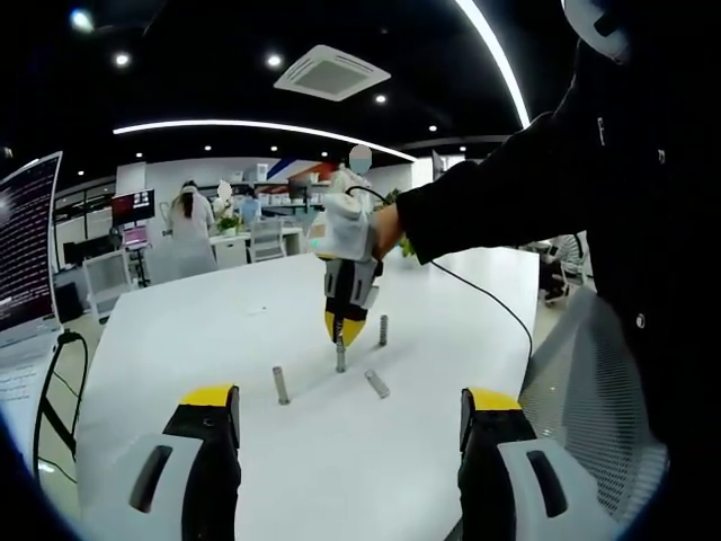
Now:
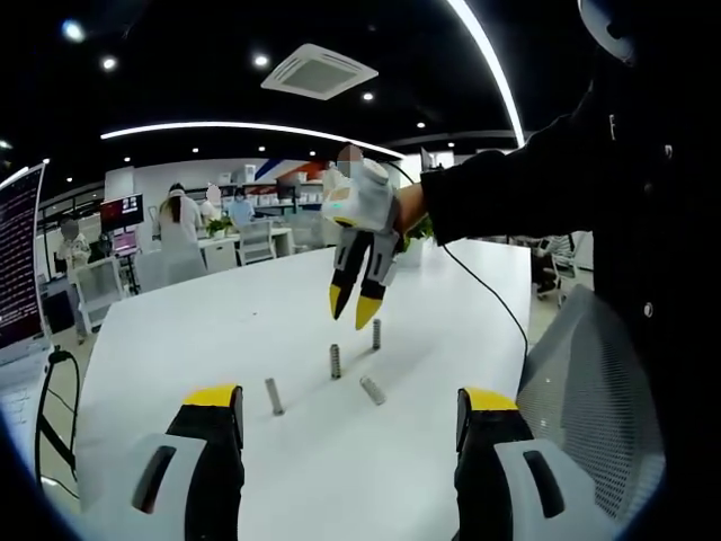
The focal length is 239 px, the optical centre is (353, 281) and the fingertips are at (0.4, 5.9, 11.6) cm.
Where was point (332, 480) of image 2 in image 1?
[334, 469]
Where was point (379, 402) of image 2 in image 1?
[383, 396]
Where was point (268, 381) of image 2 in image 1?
[275, 369]
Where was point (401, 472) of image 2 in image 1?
[403, 464]
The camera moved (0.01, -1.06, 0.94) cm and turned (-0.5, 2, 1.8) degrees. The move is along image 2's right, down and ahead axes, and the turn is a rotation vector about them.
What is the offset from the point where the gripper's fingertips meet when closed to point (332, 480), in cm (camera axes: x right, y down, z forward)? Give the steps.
Match in image 1: (334, 469)
Lens distortion: too large to triangulate
Depth ≈ 17.7 cm
Right of the camera ≈ -2.1 cm
Down from the camera ≈ 20.1 cm
Offset = (right, down, depth) − fingertips = (-2.1, 20.1, 17.7) − (0.4, 5.9, 11.6) = (-2.5, 14.2, 6.1) cm
Between the fingers? no
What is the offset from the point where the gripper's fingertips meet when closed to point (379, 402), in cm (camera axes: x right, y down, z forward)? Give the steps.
Match in image 1: (383, 396)
Lens distortion: too large to triangulate
Depth ≈ 28.9 cm
Right of the camera ≈ 3.4 cm
Down from the camera ≈ 16.3 cm
Offset = (right, down, depth) − fingertips = (3.4, 16.3, 28.9) − (0.4, 5.9, 11.6) = (3.0, 10.4, 17.3) cm
Between the fingers? no
